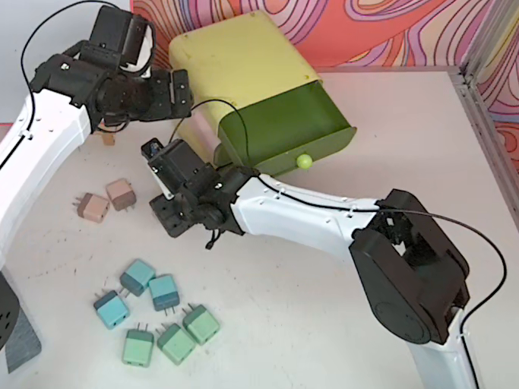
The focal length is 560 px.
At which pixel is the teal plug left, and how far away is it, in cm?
(109, 305), 87.6 cm
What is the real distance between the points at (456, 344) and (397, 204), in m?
0.16
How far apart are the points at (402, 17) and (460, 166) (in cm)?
32.8
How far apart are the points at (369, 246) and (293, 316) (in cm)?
41.4
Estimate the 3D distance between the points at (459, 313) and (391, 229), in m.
0.11
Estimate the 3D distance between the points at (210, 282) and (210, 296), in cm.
2.7
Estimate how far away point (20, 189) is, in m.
0.51
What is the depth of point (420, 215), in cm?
55.7
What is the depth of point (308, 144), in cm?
83.9
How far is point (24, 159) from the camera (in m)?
0.52
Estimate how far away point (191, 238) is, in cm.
98.1
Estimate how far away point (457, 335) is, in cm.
57.0
